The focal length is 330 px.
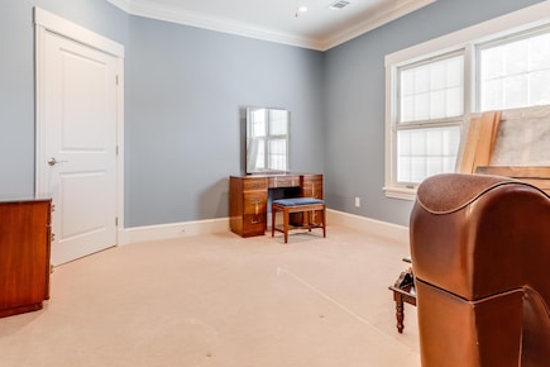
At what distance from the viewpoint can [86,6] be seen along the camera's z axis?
330 cm

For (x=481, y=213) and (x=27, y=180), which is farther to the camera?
(x=27, y=180)

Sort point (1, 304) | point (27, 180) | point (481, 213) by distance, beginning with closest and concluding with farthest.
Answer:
point (481, 213) < point (1, 304) < point (27, 180)

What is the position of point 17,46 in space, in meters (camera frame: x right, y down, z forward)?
(-2.07, -1.12, 2.70)

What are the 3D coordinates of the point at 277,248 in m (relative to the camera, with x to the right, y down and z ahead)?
(0.04, 0.71, 3.78)

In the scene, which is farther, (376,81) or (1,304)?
(376,81)

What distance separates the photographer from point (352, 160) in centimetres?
476

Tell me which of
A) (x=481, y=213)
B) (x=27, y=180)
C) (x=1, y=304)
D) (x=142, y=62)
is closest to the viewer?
(x=481, y=213)

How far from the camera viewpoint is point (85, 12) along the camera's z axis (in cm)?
329

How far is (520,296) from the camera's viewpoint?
30.4 inches

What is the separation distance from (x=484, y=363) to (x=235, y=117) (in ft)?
13.6

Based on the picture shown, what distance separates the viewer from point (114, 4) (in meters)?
3.63

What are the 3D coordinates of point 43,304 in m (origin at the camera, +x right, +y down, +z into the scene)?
(-1.59, 0.82, 2.44)

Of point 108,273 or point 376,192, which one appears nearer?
point 108,273

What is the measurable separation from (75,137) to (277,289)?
242cm

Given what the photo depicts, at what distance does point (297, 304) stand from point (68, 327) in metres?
1.43

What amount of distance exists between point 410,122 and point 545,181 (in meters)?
2.12

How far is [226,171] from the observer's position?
4582 millimetres

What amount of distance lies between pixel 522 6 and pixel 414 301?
2.68 metres

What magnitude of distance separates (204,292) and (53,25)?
266 centimetres

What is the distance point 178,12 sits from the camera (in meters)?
4.03

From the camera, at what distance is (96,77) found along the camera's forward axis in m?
3.48

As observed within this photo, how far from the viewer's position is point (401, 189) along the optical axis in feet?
13.0
